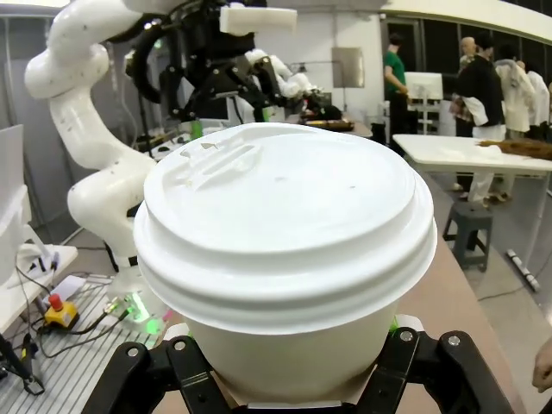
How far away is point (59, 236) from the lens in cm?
294.0

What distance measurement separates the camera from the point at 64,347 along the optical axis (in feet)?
2.147

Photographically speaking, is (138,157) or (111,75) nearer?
(138,157)

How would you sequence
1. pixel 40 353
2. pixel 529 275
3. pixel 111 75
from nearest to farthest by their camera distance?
pixel 40 353 < pixel 529 275 < pixel 111 75

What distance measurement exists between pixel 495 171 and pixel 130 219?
5.168ft

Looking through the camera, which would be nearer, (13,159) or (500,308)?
(13,159)

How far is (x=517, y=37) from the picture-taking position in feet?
15.035

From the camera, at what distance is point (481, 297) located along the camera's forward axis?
1.741 metres

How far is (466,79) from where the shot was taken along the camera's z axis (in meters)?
2.248

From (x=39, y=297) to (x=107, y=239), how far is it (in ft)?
1.323

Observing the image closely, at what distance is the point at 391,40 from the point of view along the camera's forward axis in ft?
11.826

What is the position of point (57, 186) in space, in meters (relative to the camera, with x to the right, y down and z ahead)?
(-2.529, -0.309, 2.999)

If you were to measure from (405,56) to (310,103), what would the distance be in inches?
180.35

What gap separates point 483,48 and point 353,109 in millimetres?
3927

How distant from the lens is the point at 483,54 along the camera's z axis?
2161 millimetres

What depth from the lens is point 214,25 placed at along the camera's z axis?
0.292m

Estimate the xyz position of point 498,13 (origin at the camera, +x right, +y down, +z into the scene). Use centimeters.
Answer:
(461.9, -417.2, 434.3)

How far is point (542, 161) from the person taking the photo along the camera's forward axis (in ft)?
4.179

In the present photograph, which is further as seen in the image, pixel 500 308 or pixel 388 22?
pixel 388 22

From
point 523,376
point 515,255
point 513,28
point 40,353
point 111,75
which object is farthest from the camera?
point 513,28

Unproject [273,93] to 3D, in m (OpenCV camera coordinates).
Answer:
(-0.004, -0.160, 0.398)

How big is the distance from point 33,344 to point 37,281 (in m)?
0.199

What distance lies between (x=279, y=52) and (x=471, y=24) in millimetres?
4103
